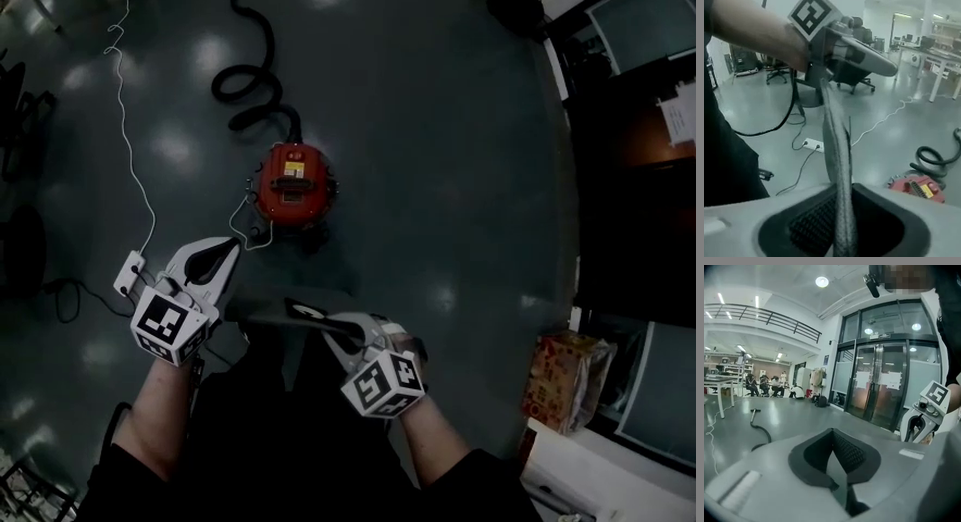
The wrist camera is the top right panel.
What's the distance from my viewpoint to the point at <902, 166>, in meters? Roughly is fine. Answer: About 1.04 meters
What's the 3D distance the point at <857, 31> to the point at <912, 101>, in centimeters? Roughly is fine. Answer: About 154 centimeters
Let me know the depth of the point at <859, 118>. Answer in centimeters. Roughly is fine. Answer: About 157 centimeters
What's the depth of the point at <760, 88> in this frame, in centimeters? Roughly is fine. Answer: About 242 centimeters
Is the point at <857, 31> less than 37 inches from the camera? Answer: No
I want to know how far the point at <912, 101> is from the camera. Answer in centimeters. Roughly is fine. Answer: About 186 centimeters
